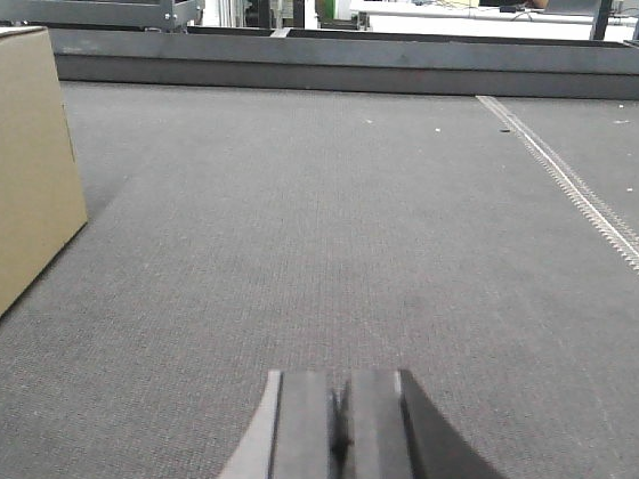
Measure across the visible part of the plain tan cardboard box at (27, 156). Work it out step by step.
Physical span: about 16.2 cm
Edges: (27, 27), (27, 286)
Span in pixels = 286 - 27 = 259 px
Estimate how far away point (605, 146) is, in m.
0.73
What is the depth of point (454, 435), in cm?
8.8
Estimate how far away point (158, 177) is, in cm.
57.9
